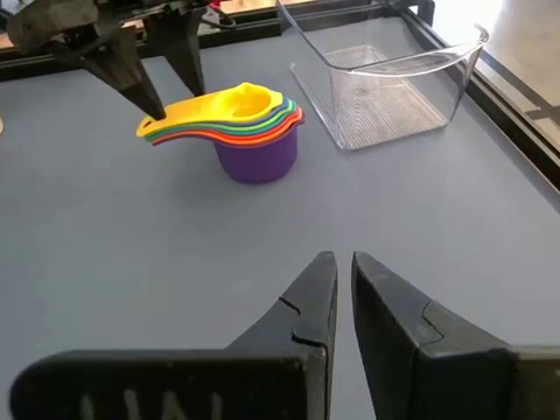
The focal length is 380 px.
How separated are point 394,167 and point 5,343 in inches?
14.81

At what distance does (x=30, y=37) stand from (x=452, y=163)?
0.38m

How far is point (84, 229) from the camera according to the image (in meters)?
0.39

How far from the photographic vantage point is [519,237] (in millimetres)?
323

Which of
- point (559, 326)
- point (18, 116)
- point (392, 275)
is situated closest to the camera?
point (392, 275)

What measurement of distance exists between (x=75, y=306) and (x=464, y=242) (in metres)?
0.34

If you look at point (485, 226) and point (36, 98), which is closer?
point (485, 226)

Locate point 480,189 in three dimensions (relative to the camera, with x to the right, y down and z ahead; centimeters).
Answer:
(20.2, -2.1, 36.7)

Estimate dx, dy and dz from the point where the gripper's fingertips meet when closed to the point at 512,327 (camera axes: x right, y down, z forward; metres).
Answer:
(0.154, 0.070, 0.162)

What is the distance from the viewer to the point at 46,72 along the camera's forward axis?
24.49 inches

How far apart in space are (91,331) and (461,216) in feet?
1.09

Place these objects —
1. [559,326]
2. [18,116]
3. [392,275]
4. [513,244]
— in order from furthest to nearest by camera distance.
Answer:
[18,116] > [513,244] > [559,326] > [392,275]

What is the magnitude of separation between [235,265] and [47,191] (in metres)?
0.24

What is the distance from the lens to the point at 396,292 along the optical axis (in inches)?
3.08

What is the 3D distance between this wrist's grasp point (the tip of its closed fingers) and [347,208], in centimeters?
26.6

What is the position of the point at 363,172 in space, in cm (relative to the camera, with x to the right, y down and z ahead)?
(9.0, -4.0, 40.1)

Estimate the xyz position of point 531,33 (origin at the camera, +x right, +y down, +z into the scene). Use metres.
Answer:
(1.676, -1.182, 2.373)

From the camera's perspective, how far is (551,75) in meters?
2.01

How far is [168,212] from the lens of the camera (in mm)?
388

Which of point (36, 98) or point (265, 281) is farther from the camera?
point (36, 98)

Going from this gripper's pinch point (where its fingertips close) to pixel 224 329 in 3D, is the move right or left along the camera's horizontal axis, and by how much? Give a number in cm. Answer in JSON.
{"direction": "left", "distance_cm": 6.3}

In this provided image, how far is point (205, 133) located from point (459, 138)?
0.28 m

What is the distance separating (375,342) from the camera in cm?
8.0

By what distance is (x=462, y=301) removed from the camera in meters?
0.29

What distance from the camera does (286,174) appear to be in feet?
1.34

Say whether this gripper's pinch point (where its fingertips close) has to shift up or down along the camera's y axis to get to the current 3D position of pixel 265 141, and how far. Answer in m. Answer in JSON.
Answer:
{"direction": "up", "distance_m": 0.080}

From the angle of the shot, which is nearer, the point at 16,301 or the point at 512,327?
the point at 512,327
